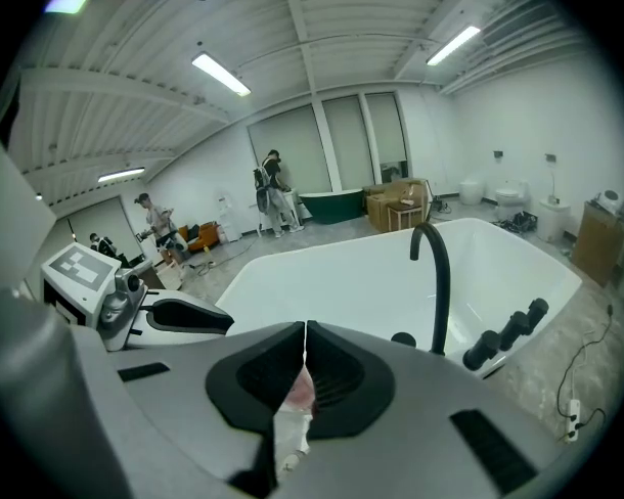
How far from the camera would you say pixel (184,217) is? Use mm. 3938 millimeters
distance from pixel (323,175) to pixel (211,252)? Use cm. 330.4 centimeters
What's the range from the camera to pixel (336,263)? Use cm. 87.3 centimeters
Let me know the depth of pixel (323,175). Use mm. 3323 millimeters
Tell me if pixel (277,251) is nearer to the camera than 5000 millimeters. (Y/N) Y
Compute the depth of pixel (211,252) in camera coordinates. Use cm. 345.3 centimeters
